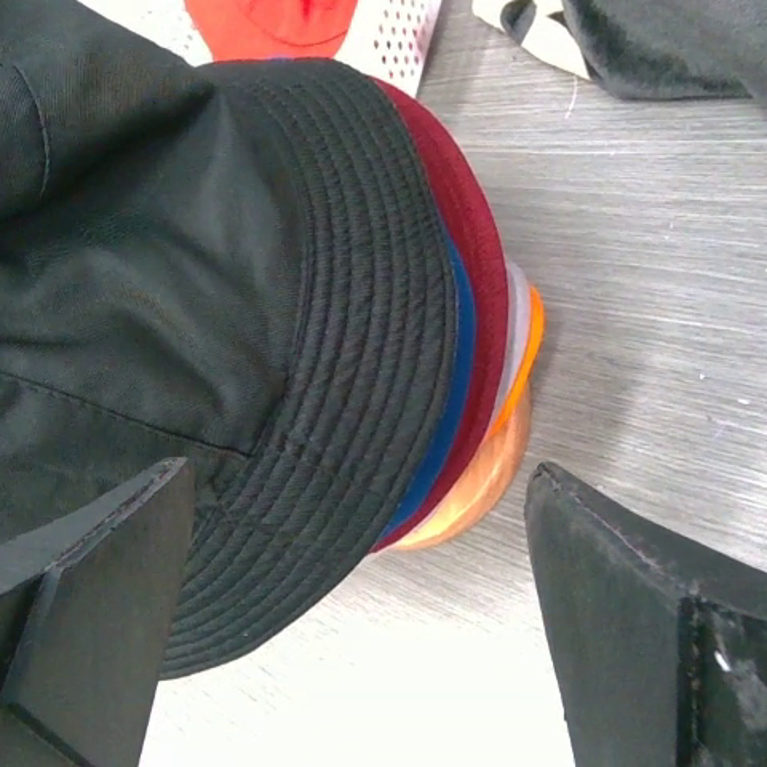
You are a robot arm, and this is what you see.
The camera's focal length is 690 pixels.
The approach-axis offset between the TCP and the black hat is 6.2 centimetres.
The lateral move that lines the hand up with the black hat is 7.4 centimetres to the left.
